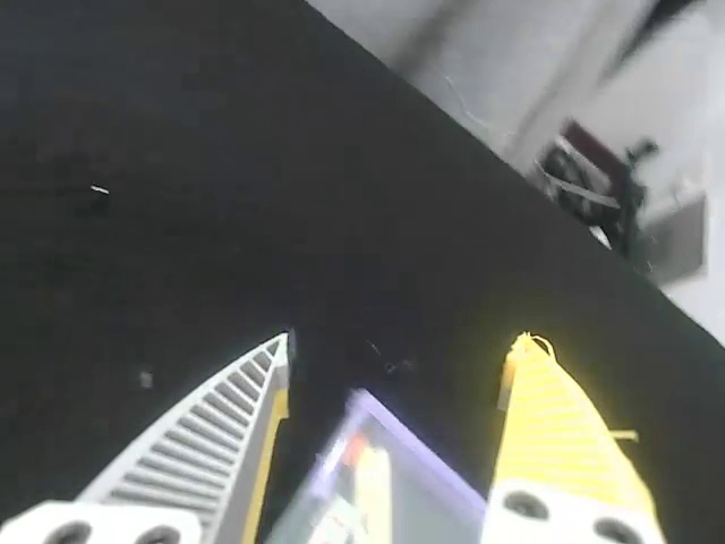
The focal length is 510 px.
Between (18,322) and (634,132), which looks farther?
(634,132)

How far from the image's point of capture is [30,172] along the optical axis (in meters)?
0.28

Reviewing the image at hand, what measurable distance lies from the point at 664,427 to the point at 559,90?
14.94 inches

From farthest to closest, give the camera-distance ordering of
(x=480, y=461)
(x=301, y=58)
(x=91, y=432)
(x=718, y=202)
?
(x=718, y=202)
(x=301, y=58)
(x=480, y=461)
(x=91, y=432)

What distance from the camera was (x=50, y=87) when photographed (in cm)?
30.8

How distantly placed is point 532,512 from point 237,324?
23.7 centimetres

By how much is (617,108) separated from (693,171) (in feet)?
0.90

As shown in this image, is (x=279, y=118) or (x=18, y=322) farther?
(x=279, y=118)

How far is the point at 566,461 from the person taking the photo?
8.8 centimetres

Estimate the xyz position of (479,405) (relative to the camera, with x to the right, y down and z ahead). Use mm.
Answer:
(86, 93, 342)

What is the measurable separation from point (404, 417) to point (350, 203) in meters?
0.15

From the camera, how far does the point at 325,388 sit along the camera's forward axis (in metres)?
0.30

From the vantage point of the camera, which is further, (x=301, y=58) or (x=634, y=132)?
(x=634, y=132)

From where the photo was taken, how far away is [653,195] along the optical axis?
1.50m

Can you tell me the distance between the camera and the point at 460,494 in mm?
313

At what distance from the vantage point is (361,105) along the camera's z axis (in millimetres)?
404

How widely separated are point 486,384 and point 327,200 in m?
0.17

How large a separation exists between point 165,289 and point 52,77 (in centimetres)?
14.9

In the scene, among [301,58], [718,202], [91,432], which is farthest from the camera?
[718,202]

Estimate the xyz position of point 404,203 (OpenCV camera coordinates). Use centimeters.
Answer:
(4.1, -4.6, 38.3)

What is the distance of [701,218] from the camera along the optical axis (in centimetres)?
130.4

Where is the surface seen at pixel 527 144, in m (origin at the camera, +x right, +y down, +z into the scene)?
(0.225, -0.153, 0.654)

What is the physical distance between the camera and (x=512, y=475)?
88 mm
